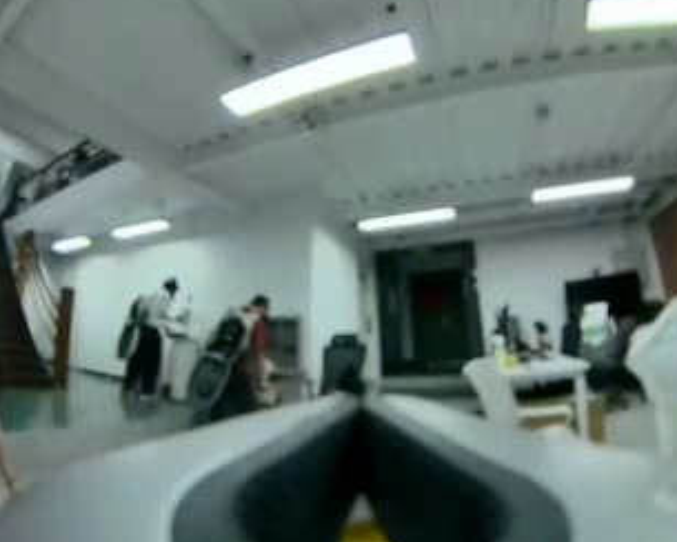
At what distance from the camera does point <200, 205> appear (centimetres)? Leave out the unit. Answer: 440.5
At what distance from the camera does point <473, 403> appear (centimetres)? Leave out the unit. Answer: 418.5
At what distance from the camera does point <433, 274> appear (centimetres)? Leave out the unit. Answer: 530.4
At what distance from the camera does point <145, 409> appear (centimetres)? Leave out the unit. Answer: 306.7
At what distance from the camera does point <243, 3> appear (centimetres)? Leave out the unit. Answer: 154.8
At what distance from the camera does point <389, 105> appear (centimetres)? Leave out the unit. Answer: 228.4
